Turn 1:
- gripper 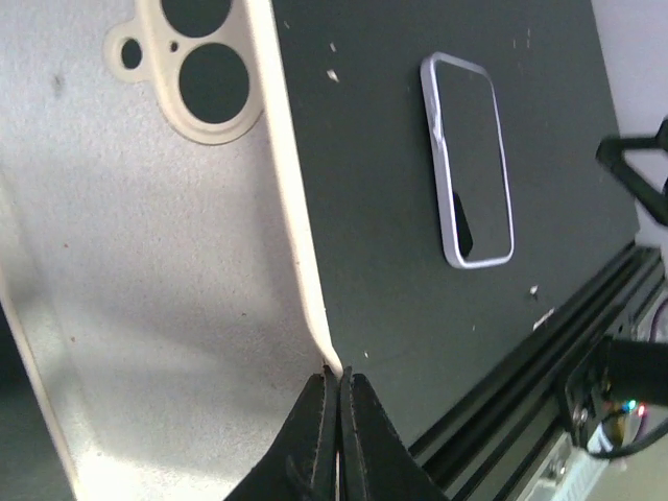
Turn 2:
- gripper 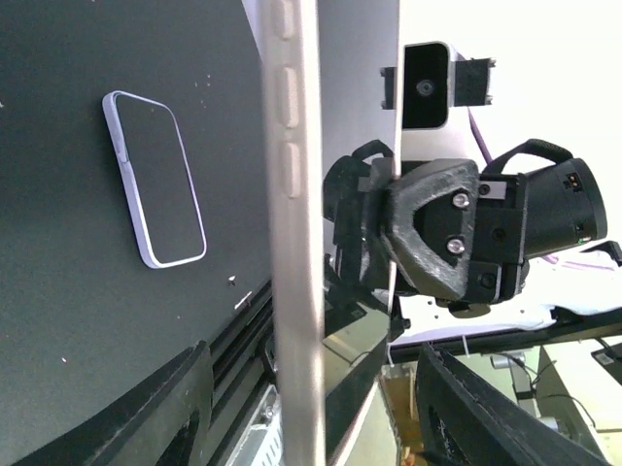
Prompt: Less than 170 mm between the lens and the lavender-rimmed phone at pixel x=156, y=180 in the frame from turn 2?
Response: No.

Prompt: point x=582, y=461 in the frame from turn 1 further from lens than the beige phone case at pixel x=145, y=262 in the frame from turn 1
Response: Yes.

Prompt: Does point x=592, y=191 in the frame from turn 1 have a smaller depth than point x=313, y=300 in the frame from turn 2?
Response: No.

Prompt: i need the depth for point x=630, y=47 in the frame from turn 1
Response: 573 mm.

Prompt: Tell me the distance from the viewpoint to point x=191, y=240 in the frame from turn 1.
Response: 93 mm.

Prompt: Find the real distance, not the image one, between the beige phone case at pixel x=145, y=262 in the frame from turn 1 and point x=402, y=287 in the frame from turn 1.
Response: 184 mm.

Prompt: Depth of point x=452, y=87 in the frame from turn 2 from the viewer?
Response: 195 mm.

